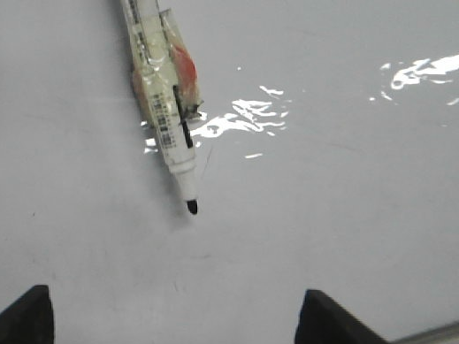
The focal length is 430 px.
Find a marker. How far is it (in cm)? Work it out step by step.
Location: (164, 79)
Edge pixels: (142, 110), (200, 99)
Size in the image = sqrt((200 - 142)^2 + (110 - 99)^2) = 59 px
True size ≈ 2.8 cm
Distance from the camera = focal length * true size / size in the image = 430 * 2.8 / 59 = 20.4 cm
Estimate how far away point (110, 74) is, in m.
0.207
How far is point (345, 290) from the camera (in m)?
0.244
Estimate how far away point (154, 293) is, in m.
0.229
